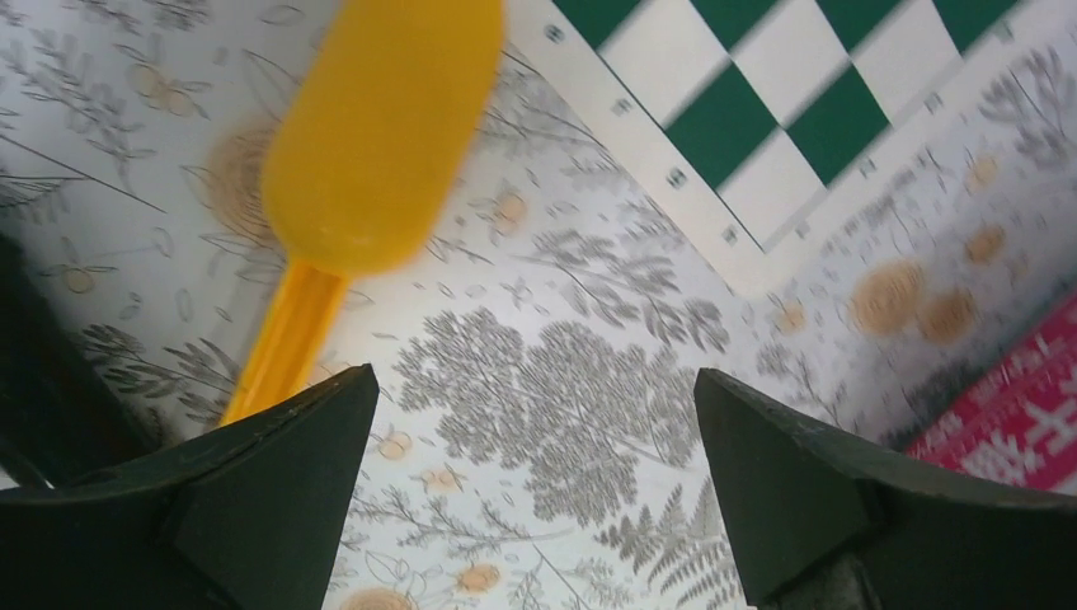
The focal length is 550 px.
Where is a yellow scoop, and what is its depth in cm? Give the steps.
Position in the image: (381, 127)
Endpoints: (263, 168), (425, 240)
Size in the image = √((425 − 263)² + (240 − 168)²) = 177 px
True size ≈ 5.4 cm
Distance from the camera = focal length × true size ÷ size in the image = 550 × 5.4 ÷ 177 = 16.8 cm
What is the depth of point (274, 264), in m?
0.207
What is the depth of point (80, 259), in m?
0.194
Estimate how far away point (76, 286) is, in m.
0.197
